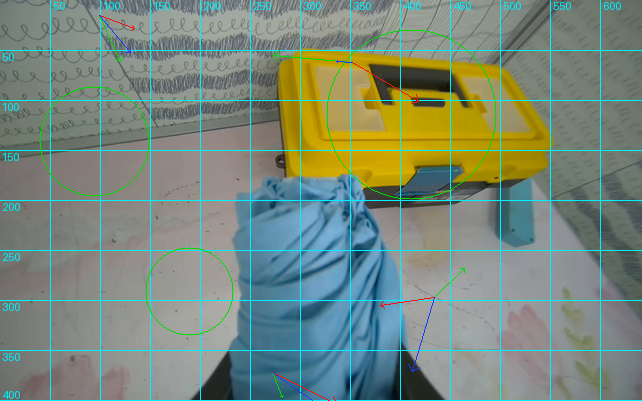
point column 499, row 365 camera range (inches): 13
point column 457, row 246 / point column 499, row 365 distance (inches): 7
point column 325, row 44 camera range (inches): 15
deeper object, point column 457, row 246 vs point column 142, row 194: point column 457, row 246
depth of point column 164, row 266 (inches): 12
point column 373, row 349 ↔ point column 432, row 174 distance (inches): 10
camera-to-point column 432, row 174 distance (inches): 11
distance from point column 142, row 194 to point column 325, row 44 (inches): 15
